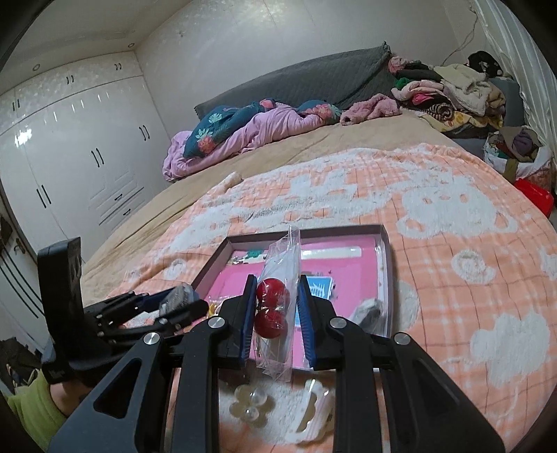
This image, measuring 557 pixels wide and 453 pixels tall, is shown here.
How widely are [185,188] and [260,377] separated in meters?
1.266

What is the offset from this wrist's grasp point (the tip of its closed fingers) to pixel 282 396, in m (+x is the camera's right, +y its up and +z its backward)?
(0.005, -0.153, -0.060)

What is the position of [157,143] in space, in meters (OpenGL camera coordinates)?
(-1.627, 1.171, -2.435)

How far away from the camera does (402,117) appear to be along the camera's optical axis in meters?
1.028

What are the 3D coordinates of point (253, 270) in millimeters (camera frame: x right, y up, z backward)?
(-42, -74, -378)

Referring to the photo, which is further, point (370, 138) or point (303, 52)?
point (303, 52)

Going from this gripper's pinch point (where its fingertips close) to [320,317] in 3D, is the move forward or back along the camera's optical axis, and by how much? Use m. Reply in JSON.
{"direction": "back", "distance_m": 0.048}

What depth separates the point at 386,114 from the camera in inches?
43.71

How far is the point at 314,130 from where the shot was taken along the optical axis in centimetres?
136.4

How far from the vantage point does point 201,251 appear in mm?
476

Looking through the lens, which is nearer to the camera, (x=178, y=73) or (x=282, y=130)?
(x=282, y=130)

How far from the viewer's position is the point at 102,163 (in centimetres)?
168.7

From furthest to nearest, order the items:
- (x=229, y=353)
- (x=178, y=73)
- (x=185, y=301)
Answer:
(x=178, y=73), (x=185, y=301), (x=229, y=353)

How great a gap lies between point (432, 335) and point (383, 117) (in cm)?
137.8

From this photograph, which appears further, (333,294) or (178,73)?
(178,73)

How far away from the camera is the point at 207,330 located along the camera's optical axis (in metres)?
0.071

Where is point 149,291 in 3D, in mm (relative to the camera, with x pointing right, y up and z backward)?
(-313, -152, -442)

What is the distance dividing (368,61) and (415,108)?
2.209 ft

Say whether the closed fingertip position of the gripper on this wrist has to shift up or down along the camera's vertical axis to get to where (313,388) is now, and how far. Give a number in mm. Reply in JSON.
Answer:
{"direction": "down", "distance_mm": 124}

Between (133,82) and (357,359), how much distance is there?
3460 millimetres

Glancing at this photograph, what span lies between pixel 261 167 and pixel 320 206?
1.892ft

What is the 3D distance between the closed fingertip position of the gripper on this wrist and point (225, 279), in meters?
0.277

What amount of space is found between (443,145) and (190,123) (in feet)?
9.052

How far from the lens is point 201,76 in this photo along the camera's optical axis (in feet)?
6.479

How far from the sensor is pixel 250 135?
1.459 meters

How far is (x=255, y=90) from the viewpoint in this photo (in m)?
1.822

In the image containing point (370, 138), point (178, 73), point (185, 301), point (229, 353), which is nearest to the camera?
point (229, 353)
